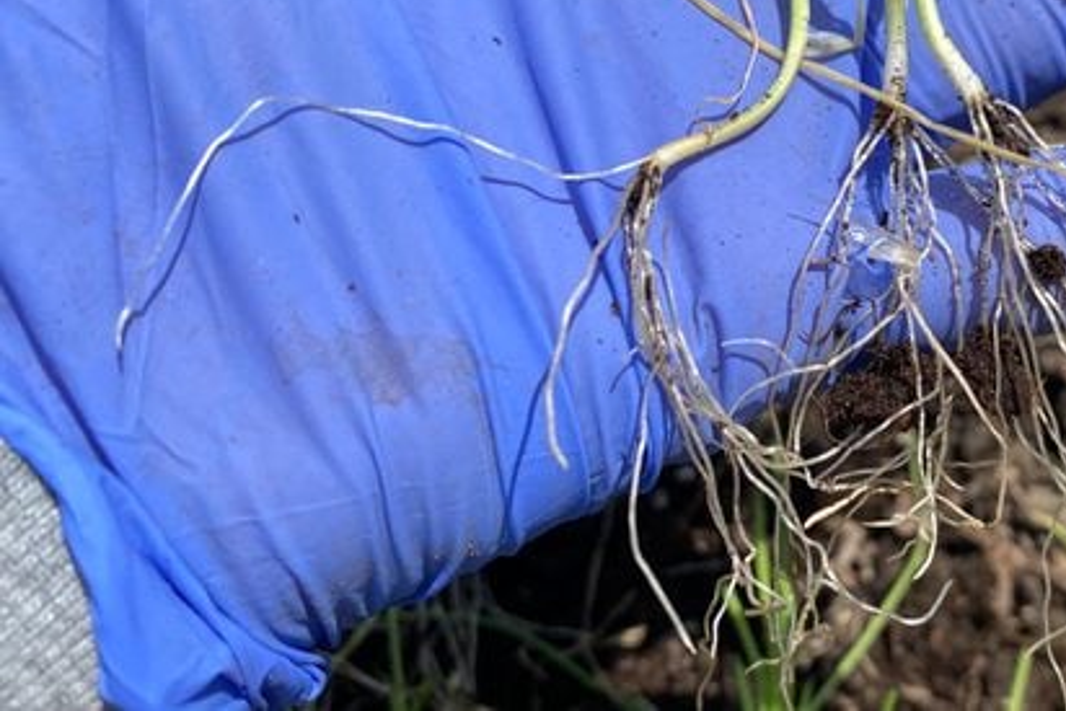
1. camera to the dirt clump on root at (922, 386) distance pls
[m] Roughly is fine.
0.35m
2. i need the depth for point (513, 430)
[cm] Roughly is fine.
33cm
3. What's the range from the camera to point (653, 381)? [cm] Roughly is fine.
34cm
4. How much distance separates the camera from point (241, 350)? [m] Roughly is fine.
0.32m
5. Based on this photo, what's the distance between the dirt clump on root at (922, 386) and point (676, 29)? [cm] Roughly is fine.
5cm
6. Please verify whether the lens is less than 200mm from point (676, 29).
no
